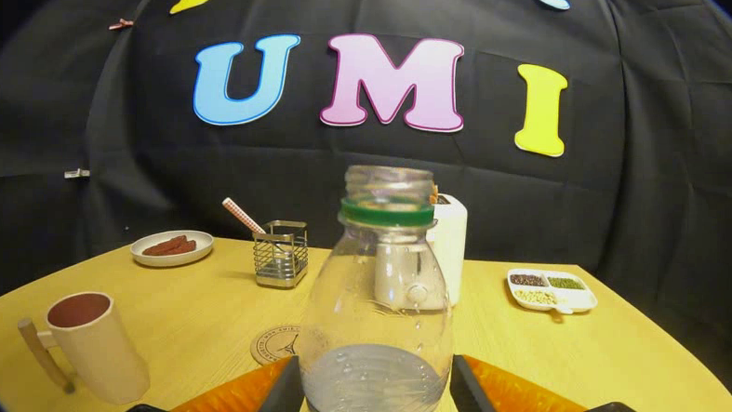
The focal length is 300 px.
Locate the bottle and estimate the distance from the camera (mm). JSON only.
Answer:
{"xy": [376, 327], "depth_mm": 97}

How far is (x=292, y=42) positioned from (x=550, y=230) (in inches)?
34.19

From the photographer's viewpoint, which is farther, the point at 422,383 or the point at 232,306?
the point at 232,306

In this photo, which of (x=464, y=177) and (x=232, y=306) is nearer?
(x=232, y=306)

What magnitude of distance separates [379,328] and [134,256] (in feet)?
2.039

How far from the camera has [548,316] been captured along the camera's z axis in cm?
35.6

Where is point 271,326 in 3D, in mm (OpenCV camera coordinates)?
(-116, 162, 325)

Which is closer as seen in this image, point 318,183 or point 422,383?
point 422,383

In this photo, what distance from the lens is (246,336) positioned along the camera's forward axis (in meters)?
0.300

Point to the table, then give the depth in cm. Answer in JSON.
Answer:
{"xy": [618, 356], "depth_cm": 23.3}

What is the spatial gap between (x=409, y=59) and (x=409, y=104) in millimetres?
140

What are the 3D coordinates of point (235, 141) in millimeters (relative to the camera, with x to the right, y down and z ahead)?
(-336, -197, 726)

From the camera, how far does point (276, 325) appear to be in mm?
329

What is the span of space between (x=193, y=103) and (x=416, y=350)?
2.961 feet

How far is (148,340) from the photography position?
253 mm

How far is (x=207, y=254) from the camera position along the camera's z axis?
57.8cm

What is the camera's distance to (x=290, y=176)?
0.720m

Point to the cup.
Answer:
(95, 346)

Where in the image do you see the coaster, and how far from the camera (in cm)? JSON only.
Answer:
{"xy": [273, 344], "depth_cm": 28.3}

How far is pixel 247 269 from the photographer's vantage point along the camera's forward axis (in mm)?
512

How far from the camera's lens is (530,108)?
2.112ft
